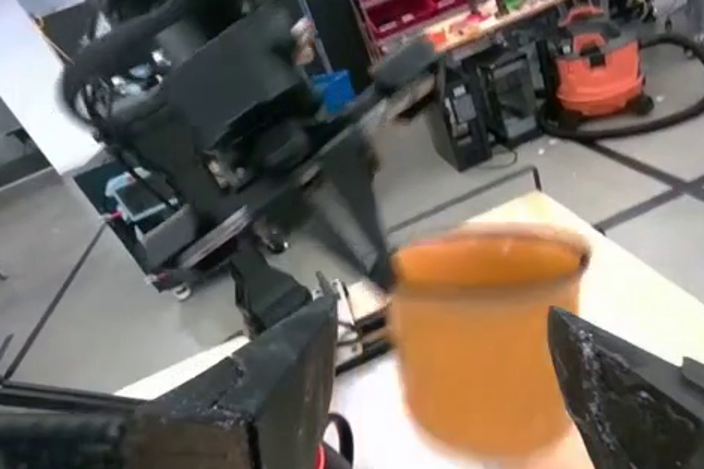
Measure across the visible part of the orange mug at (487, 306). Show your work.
True size ≈ 13.0 cm
Endpoints: (475, 457), (494, 225)
Size in pixels = √((494 - 475)² + (457 - 225)²) = 233 px
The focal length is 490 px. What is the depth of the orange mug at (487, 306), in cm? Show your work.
Distance from the camera = focal length × true size / size in pixels = 490 × 13.0 / 233 = 27.3 cm
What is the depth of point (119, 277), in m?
3.322
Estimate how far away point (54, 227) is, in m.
4.833
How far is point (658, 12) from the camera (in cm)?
342.7
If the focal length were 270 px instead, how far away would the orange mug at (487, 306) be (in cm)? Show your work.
Distance from the camera = focal length × true size / size in pixels = 270 × 13.0 / 233 = 15.1 cm
